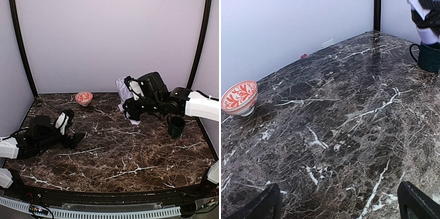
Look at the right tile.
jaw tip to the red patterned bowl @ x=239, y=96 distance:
16.2 inches.
